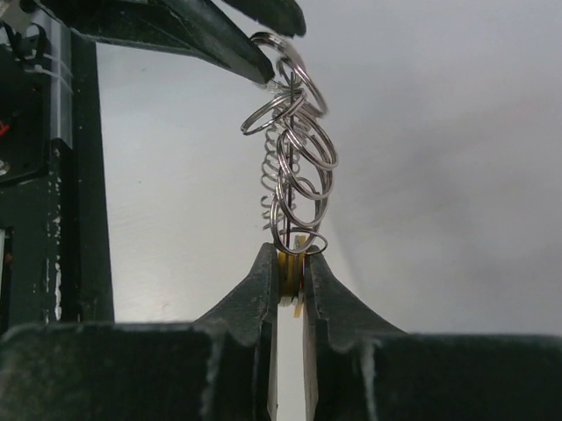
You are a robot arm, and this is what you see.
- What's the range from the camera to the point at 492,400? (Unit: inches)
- Close to 1.2in.
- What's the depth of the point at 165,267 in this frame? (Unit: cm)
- Depth: 30.3cm.
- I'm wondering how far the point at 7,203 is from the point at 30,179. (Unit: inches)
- Around 1.1in, point to point.
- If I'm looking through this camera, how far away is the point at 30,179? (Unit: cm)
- About 35.4cm from the camera.
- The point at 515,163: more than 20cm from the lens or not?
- Yes
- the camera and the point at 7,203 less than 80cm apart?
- Yes
